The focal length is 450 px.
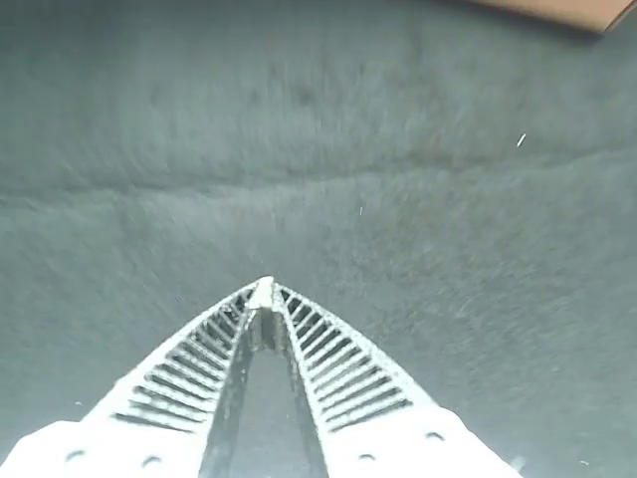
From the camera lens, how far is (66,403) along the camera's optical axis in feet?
0.84

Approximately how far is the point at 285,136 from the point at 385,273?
4.30 inches

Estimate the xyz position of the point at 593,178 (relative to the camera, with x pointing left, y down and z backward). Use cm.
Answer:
(-18.5, -3.5, -29.6)

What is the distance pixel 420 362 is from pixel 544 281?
0.09 m

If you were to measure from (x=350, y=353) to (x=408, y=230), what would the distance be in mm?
197

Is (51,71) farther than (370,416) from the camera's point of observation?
Yes

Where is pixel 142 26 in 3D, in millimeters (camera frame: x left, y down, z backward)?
(109, -135, -297)

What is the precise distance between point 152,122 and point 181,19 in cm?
7.3

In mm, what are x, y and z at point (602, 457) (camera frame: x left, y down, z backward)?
(-169, 130, -259)

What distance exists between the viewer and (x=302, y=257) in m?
0.28

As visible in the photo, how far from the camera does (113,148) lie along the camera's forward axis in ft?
0.94

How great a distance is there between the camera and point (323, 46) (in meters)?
0.30

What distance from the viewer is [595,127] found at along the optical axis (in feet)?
0.99

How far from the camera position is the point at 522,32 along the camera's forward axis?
0.31m

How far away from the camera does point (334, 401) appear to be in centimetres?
8.4

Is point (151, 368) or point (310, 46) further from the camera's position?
point (310, 46)

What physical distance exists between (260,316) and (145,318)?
17.8cm

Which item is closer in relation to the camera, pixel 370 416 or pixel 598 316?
pixel 370 416

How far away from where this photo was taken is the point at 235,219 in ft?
0.93

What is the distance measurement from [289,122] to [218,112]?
0.05m

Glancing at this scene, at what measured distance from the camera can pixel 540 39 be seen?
31.4cm
